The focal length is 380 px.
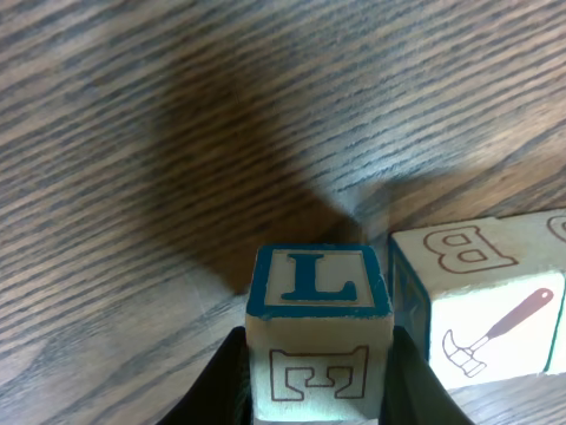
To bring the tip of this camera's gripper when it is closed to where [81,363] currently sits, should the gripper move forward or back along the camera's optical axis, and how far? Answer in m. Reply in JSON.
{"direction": "forward", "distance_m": 0.021}

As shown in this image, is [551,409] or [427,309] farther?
[551,409]

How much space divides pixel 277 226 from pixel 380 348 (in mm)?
40

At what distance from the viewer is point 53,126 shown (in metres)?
0.087

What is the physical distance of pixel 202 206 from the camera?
0.097m

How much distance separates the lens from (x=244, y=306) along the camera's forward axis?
11.1 centimetres

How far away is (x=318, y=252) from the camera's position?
97 millimetres

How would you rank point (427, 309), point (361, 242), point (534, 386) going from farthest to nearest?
point (534, 386), point (361, 242), point (427, 309)

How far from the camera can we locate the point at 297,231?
101mm

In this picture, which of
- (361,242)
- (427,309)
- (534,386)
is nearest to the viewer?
(427,309)

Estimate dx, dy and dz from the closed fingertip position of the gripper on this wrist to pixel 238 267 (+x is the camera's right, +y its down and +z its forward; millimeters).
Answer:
(-18, -19, 10)

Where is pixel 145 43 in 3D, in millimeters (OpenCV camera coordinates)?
(-28, -35, 81)

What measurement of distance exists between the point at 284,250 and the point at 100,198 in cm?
4.6

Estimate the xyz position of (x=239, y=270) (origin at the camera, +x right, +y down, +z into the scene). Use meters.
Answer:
(-0.012, 0.016, 0.106)

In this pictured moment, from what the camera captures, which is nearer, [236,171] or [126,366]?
[236,171]

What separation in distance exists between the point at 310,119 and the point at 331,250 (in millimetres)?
33

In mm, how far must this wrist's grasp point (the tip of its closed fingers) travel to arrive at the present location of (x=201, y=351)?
39

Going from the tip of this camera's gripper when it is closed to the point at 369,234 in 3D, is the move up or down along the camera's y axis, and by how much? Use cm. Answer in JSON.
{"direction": "up", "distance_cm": 2.8}

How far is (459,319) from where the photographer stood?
0.080 m

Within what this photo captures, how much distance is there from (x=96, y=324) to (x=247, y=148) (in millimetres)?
66

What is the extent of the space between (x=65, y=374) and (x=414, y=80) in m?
0.127

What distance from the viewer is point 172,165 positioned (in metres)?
0.092

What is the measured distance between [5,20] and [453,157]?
10.1cm

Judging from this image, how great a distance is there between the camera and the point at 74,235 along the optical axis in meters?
0.099

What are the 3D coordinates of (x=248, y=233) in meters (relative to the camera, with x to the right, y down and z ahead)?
(-0.009, 0.005, 0.101)

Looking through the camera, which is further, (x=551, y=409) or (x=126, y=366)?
(x=551, y=409)

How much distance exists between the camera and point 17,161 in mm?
90
